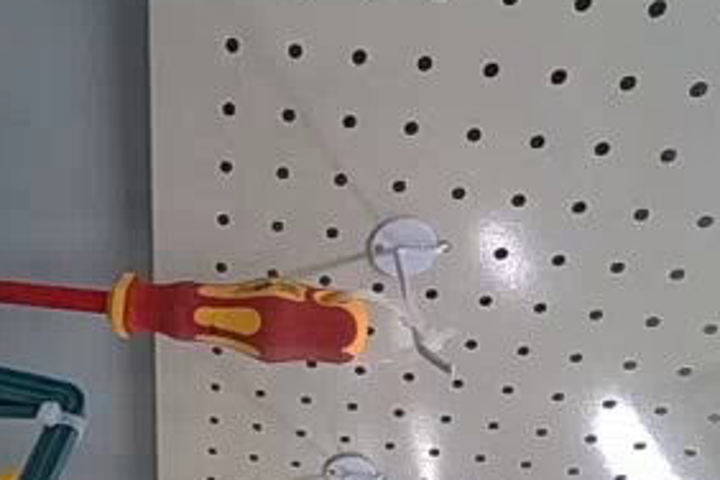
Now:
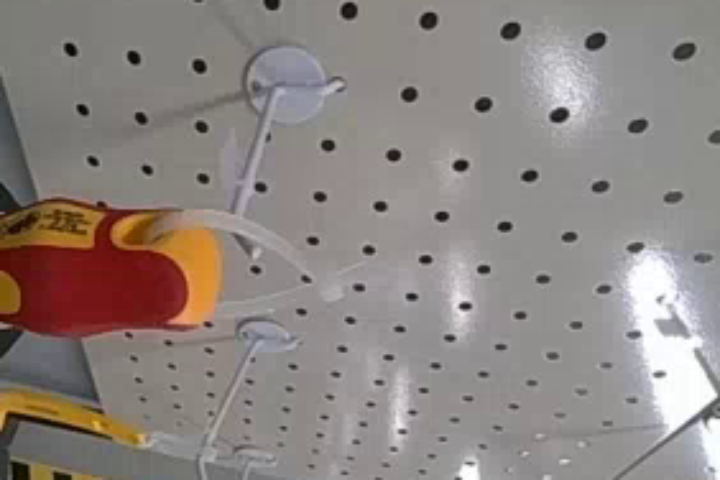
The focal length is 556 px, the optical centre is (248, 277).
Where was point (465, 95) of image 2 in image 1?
[545, 254]
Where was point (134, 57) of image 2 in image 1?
[277, 226]
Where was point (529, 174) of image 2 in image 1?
[595, 314]
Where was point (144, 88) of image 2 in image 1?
[281, 250]
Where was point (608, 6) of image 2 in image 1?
[649, 191]
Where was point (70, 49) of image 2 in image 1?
[222, 220]
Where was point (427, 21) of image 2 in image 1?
[517, 201]
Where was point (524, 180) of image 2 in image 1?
[591, 318]
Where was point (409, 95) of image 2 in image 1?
[501, 254]
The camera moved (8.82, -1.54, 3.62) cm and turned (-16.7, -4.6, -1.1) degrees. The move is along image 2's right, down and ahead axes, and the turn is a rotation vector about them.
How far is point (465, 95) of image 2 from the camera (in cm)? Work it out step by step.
In image 1: (545, 254)
Lens distortion: small
With the camera's turn undone = (545, 254) rotated by (16.7, 4.6, 1.1) degrees = (627, 86)
Disparity in x = 627 - 465 = 162 px
Pixels from centre = 627 - 248 = 379 px
Depth = (focal length * move right - pixels from centre * move ahead) / disparity = (556 * 8.82 - 379 * 3.62) / 162 = (4903.92 - 1371.98) / 162 = 3531.94 / 162 = 21.8 cm
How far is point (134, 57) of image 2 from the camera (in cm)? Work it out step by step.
In image 1: (277, 226)
Lens distortion: small
With the camera's turn undone = (277, 226) rotated by (16.7, 4.6, 1.1) degrees = (329, 53)
Disparity in x = 329 - 134 = 195 px
Pixels from centre = 329 - 248 = 81 px
Depth = (focal length * move right - pixels from centre * move ahead) / disparity = (556 * 8.82 - 81 * 3.62) / 195 = (4903.92 - 293.22) / 195 = 4610.7 / 195 = 23.6 cm
